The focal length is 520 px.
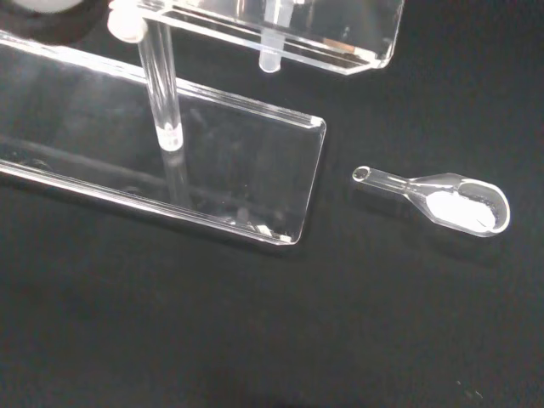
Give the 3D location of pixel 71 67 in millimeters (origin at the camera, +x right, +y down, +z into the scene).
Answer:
(-140, -95, 361)

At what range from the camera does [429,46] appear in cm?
40.3

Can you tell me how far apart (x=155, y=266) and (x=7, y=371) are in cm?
9.8

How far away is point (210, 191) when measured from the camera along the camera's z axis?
0.341 meters

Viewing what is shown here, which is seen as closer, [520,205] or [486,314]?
[486,314]

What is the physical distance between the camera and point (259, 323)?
317 mm

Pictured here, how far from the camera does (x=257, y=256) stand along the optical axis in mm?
331

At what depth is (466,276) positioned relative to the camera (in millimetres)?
343

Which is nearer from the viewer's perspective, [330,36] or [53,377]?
[330,36]

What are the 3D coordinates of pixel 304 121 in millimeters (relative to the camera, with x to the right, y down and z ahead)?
(21, -59, 368)

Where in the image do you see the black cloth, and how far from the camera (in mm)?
(256, 340), 313 mm

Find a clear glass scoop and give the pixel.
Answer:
(441, 196)

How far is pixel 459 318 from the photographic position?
0.333m

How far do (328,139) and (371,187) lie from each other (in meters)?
0.045

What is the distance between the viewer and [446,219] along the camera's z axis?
0.350 meters

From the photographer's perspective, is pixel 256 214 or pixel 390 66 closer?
pixel 256 214

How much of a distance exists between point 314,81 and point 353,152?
0.062 meters

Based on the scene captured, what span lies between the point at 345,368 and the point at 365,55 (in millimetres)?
205

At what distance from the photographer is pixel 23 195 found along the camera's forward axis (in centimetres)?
32.8
